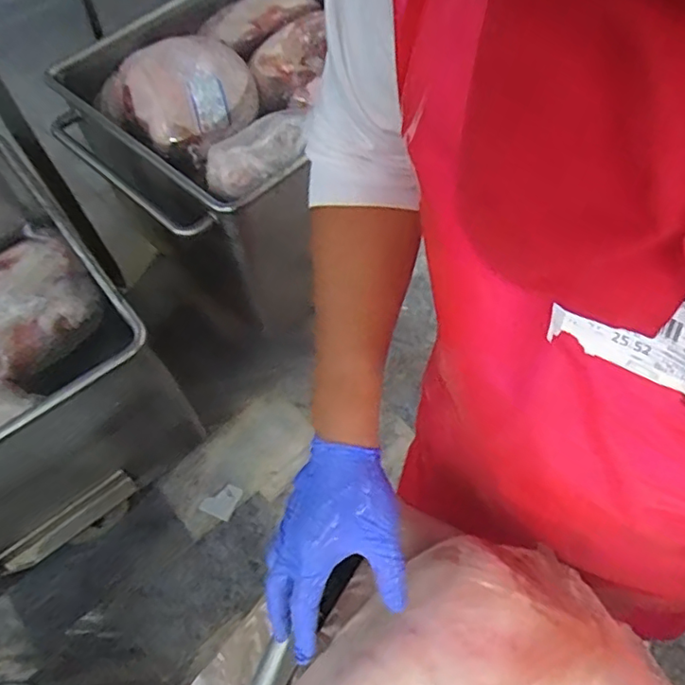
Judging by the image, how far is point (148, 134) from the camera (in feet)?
3.656

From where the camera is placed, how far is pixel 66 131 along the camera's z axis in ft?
3.993

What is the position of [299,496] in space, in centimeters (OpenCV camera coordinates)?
(-3.5, 12.5, 46.3)

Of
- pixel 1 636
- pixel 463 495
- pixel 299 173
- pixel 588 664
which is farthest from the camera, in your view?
pixel 1 636

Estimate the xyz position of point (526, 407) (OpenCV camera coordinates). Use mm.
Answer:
(112, 39, 346)

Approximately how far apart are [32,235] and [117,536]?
0.728m

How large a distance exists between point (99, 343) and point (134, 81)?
0.541 m

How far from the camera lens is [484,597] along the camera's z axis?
0.463 metres

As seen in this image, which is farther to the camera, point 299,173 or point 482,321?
point 299,173

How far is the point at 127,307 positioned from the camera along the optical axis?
92.2 centimetres

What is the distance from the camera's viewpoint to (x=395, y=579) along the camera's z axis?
1.454 ft

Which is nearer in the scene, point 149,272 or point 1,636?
point 1,636

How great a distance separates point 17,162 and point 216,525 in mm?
899

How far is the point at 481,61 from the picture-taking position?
20.1 cm

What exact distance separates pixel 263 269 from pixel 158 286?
72.8cm

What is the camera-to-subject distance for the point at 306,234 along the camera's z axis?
1.170 meters

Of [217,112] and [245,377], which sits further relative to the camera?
[245,377]

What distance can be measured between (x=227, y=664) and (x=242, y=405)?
39.20 inches

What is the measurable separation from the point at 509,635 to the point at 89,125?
4.322ft

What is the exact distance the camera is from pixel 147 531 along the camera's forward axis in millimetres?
1390

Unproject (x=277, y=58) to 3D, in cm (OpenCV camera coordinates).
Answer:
(-13.7, -60.3, 120.6)

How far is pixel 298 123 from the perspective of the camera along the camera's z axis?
1.052 m

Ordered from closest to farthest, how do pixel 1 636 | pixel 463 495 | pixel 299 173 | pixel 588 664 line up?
pixel 588 664 < pixel 463 495 < pixel 299 173 < pixel 1 636
